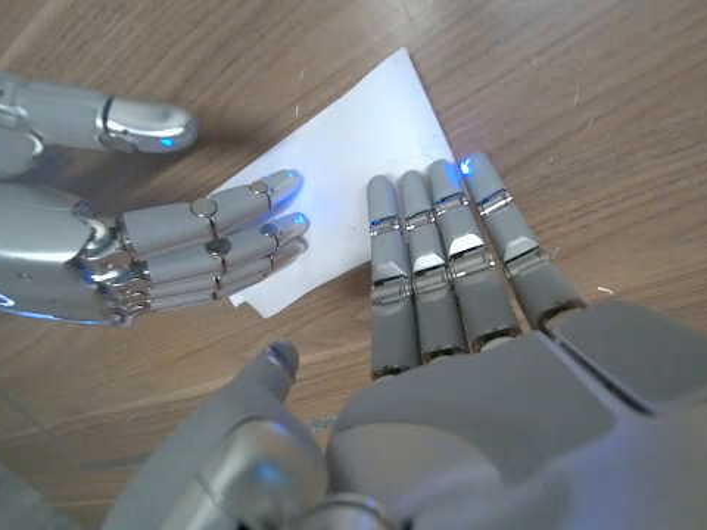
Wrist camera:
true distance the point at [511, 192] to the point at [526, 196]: 0.01 metres
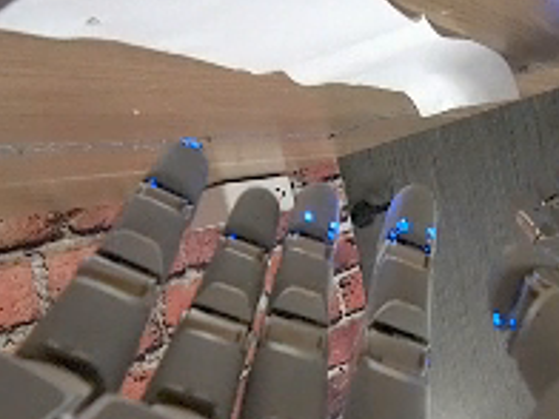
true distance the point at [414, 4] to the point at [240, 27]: 0.09 metres
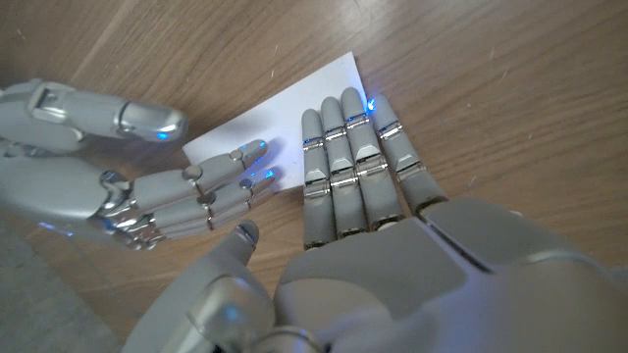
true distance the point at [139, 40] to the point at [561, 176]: 0.37 metres
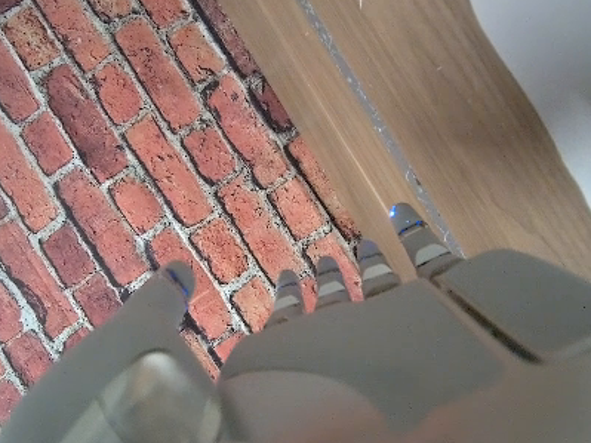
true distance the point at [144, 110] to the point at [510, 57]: 0.50 metres
